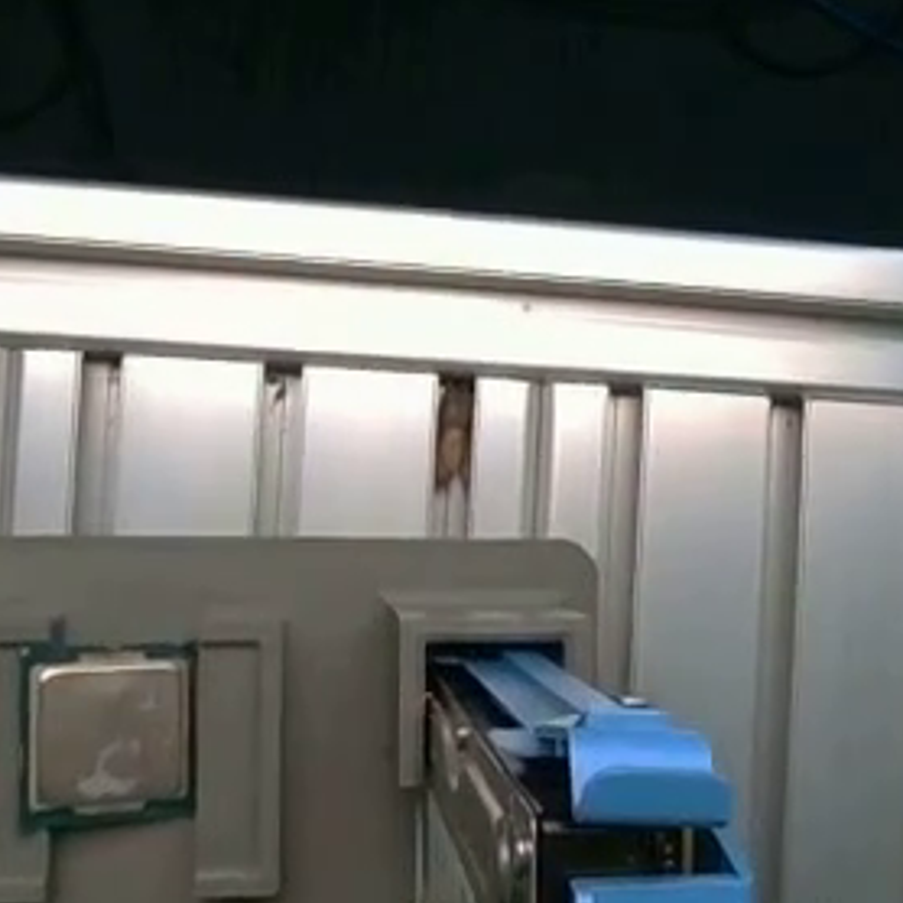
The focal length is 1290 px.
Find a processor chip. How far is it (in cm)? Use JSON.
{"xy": [112, 732], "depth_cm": 27.0}
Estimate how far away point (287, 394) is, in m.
0.300
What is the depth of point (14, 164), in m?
1.092
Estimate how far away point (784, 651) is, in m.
0.315
